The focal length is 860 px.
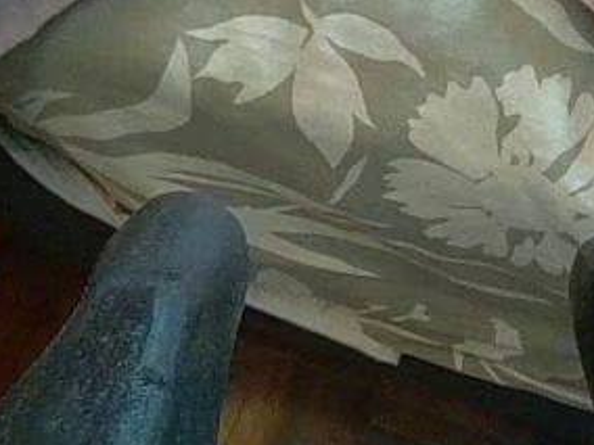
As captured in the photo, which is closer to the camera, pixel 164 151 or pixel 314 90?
pixel 314 90

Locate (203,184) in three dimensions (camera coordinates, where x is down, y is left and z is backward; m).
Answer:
(-0.018, 0.043, -0.398)

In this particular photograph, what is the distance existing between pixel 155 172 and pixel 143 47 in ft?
0.266

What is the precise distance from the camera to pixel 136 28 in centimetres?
33.4

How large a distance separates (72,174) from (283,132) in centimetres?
18.1

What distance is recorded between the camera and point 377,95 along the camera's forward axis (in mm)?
322

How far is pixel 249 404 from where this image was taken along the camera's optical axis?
2.260 feet

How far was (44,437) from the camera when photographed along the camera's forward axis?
60 mm

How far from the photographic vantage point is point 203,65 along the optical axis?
13.17 inches

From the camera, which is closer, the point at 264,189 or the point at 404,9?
the point at 404,9

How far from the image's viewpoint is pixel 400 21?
312mm

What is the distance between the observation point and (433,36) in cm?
31.0

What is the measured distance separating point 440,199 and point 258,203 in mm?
96

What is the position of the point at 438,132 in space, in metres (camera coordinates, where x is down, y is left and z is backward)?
(-0.034, -0.054, -0.319)

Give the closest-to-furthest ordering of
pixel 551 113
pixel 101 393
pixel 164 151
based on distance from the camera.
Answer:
1. pixel 101 393
2. pixel 551 113
3. pixel 164 151

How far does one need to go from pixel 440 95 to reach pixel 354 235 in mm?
99

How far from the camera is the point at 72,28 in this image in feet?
1.114

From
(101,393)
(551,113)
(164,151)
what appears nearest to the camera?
(101,393)

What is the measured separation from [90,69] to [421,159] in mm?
141

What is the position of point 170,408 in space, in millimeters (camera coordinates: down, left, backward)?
(14, 9, -64)

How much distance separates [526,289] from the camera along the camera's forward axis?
1.252 feet

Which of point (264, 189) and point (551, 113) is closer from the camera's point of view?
point (551, 113)

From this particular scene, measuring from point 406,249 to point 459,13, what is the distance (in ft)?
0.398
